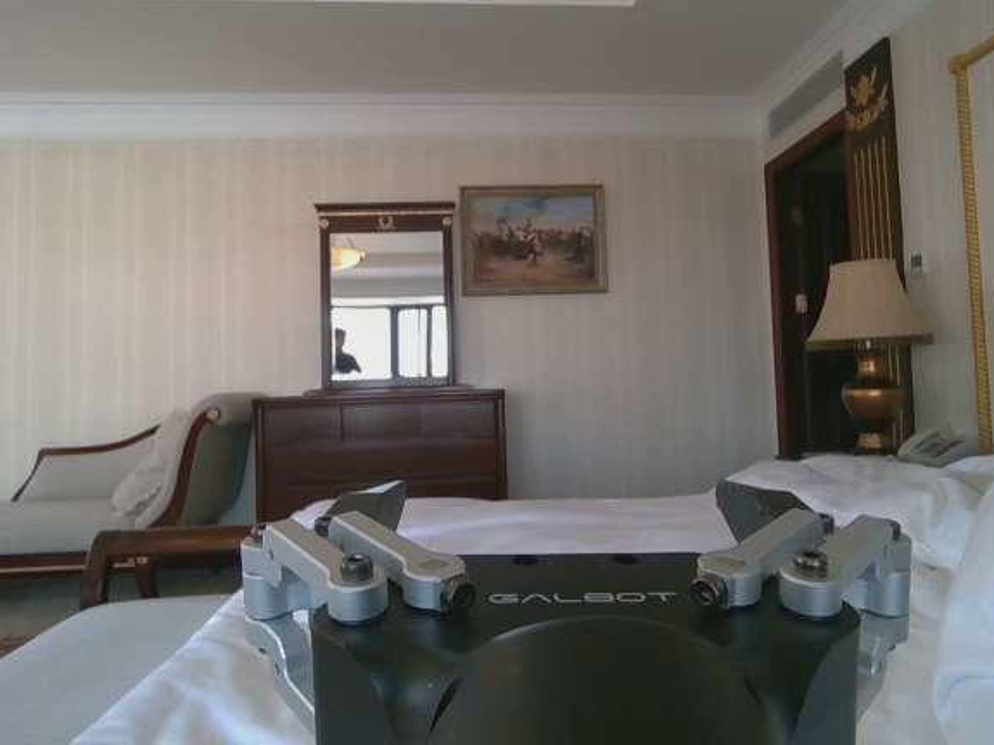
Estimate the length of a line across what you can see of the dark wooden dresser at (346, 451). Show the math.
Physical span ~ 112.7 cm
Edge pixels: (256, 460), (503, 436)
Span in the image = sqrt((503 - 256)**2 + (460 - 436)**2) = 248 px
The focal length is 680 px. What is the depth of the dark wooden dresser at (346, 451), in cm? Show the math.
Distance = focal length * physical span / span in the image = 680 * 112.7 / 248 = 309.0 cm
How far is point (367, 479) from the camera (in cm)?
309.7
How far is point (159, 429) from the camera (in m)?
3.323
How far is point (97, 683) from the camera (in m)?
1.111
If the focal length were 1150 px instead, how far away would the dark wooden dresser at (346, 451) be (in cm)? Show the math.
Distance = focal length * physical span / span in the image = 1150 * 112.7 / 248 = 522.6 cm
